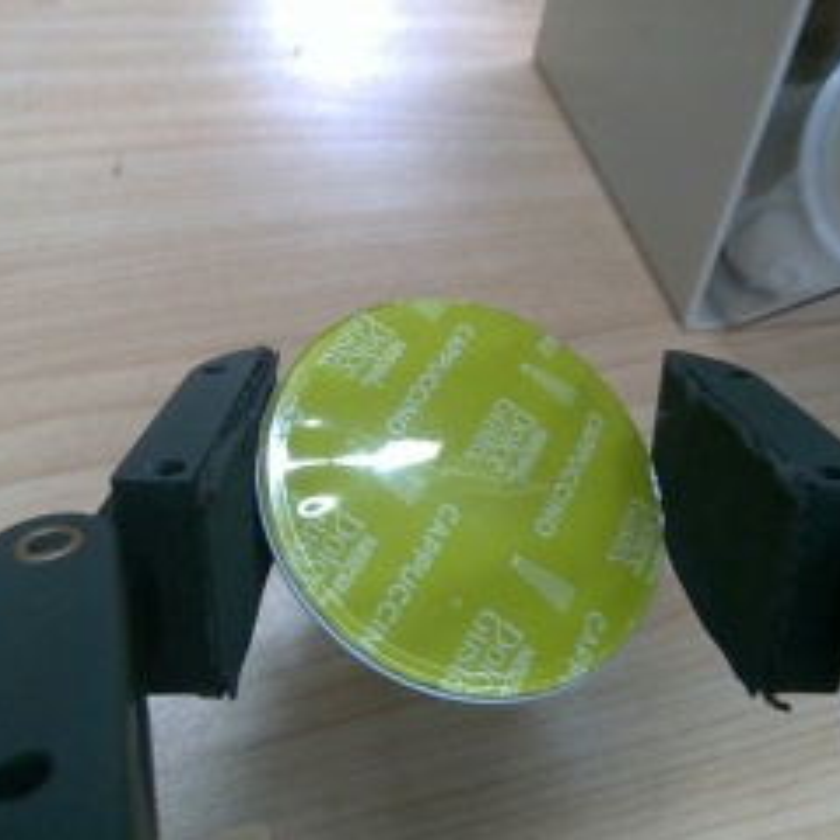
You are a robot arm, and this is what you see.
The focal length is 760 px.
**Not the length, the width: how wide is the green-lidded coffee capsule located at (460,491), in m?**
That'd be about 0.047 m.

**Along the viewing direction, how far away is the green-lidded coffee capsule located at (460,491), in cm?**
8.2 cm, roughly.

